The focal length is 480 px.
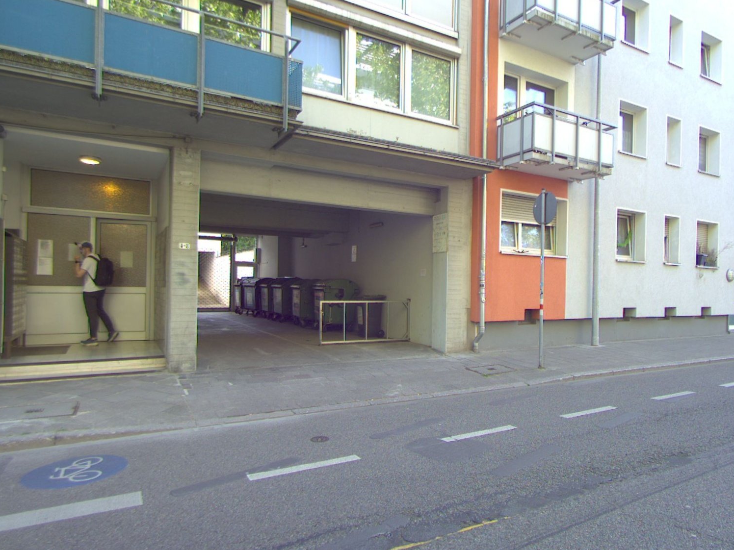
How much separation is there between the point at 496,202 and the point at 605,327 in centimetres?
490

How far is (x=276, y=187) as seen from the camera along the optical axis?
8.93 meters

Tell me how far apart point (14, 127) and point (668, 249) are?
1531 cm

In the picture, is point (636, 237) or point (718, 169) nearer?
point (636, 237)

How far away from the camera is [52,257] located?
9.05 m

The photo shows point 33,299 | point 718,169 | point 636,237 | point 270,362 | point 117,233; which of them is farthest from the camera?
point 718,169

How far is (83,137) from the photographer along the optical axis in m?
7.31

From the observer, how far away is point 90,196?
9308 millimetres

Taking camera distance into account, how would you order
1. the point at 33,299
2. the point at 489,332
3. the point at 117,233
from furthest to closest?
the point at 489,332 → the point at 117,233 → the point at 33,299

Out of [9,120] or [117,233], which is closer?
[9,120]

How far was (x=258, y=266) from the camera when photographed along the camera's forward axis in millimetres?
21435

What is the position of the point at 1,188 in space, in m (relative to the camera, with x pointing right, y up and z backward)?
(-6.17, 1.40, -8.56)

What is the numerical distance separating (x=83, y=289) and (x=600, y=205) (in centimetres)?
1157

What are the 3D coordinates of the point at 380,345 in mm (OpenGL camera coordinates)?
(277, -1417, -10086)

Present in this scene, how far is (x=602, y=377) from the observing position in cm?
801

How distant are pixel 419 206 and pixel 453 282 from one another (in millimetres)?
1729

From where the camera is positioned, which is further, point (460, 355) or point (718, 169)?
point (718, 169)

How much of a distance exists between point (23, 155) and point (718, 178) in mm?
17950

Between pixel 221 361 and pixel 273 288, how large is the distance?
873cm

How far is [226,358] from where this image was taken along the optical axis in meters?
8.43

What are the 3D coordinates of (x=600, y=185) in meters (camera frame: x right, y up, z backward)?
(5.95, 2.18, -11.99)

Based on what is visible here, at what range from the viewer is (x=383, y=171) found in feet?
30.6

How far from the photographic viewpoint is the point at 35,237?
889 cm
